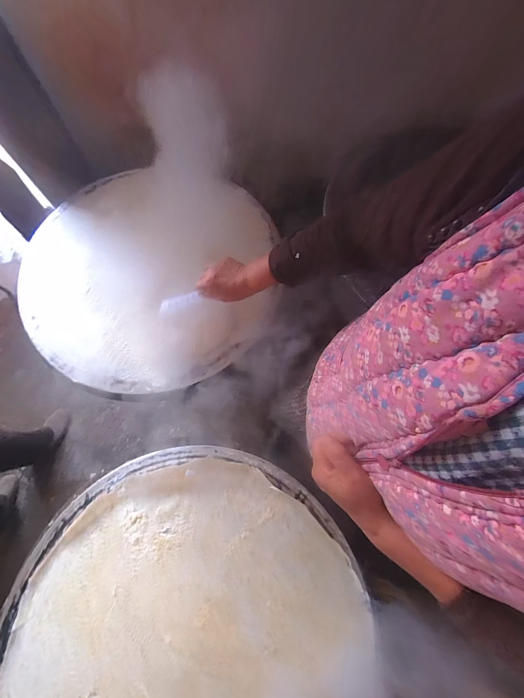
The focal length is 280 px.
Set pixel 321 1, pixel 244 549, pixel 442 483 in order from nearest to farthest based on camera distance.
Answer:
pixel 442 483 < pixel 321 1 < pixel 244 549

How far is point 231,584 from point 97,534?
0.849ft

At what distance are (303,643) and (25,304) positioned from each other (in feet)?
2.905

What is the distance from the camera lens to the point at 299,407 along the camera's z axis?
58.6 centimetres

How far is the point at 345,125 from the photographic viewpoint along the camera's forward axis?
18.71 inches

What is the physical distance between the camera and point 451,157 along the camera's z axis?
20.5 centimetres

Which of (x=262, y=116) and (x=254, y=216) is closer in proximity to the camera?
(x=262, y=116)

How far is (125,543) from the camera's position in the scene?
19.73 inches

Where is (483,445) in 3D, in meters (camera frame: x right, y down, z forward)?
(0.136, 0.059, 0.171)

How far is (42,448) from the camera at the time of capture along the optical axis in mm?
1165

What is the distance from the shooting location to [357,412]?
0.290m

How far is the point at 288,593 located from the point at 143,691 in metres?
0.261

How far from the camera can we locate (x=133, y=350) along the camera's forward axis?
1.983 feet

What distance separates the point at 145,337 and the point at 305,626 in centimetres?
60.6

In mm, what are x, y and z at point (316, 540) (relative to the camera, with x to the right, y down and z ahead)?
(100, 358, 516)

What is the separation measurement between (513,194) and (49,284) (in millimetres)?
828

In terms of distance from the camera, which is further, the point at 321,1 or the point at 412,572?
the point at 412,572

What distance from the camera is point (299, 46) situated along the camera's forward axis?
30.5cm

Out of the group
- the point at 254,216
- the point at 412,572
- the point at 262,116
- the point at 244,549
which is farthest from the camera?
the point at 254,216

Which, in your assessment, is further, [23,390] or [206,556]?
[23,390]

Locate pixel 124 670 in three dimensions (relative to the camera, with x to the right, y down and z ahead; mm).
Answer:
(-220, 515, 442)

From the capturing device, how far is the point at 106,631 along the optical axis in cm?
45.9

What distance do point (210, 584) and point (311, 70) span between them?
0.780m
